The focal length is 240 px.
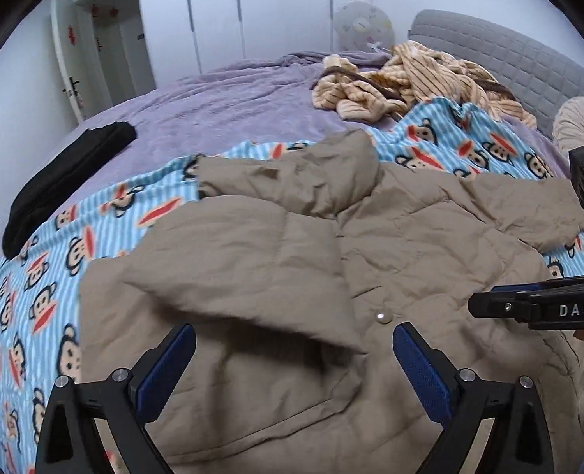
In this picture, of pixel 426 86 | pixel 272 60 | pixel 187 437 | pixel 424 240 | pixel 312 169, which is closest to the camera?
pixel 187 437

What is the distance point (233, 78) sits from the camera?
778mm

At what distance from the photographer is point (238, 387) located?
0.131m

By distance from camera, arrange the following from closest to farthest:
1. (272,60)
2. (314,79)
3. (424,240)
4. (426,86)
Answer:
(424,240), (426,86), (314,79), (272,60)

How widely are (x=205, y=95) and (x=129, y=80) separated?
342.3 cm

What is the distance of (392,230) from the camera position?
0.254 metres

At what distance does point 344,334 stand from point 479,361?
0.446 ft

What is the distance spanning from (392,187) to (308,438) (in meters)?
0.276

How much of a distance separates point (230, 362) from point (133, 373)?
0.088m

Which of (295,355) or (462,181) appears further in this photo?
(462,181)

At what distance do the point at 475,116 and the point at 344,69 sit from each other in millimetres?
348

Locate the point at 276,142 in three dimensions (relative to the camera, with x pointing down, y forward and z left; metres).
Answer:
(-0.183, 0.439, 0.030)

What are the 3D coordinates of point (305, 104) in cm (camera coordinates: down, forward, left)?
(-35.9, 57.7, -3.6)

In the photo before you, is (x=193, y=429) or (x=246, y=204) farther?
(x=246, y=204)

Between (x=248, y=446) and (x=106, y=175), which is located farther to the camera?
(x=106, y=175)

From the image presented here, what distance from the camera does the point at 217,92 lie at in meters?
0.681

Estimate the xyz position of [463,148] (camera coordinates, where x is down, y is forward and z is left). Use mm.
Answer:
(-184, 367, -339)

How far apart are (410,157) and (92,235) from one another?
0.530m

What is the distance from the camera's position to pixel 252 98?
630 millimetres

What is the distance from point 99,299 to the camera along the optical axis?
0.171 meters

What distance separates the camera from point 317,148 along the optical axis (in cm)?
30.8

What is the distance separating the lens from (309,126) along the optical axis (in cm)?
48.9

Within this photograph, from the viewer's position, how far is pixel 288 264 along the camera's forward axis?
0.531ft
